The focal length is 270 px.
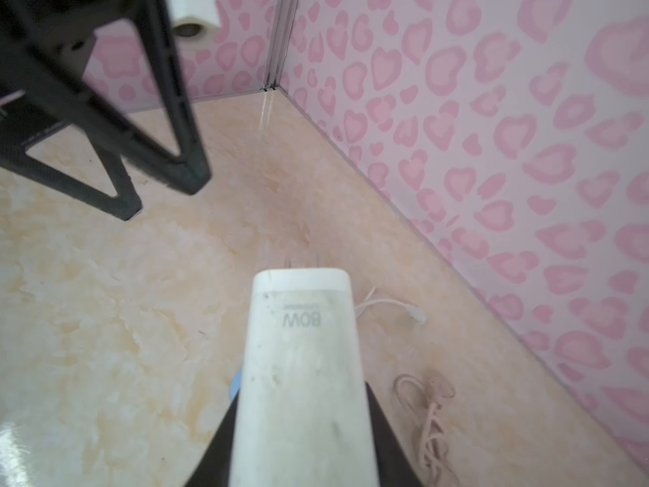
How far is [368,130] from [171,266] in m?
0.512

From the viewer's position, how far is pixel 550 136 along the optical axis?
1.496 ft

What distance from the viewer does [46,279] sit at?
31.5cm

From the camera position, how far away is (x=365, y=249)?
0.548 m

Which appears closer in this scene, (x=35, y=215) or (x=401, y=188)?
(x=35, y=215)

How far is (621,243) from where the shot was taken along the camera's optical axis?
0.448m

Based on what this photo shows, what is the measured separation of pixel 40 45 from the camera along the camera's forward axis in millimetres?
67

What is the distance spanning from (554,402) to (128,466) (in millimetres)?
669

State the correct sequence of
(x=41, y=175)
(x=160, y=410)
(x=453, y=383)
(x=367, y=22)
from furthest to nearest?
(x=367, y=22) > (x=453, y=383) > (x=160, y=410) > (x=41, y=175)

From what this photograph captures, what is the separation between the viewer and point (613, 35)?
38.3 centimetres

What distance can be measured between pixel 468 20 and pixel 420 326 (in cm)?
48.6

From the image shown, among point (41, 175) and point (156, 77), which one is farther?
point (41, 175)

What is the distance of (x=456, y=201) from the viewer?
58.5 cm

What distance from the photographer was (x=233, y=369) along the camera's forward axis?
0.347 m

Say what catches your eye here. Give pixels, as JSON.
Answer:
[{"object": "white rectangular charger plug", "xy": [301, 337]}]

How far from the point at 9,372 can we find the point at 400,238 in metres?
0.620

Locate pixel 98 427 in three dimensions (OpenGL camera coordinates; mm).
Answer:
(-240, -183, -268)

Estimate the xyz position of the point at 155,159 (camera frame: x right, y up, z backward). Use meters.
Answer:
(-0.064, 0.030, -0.098)
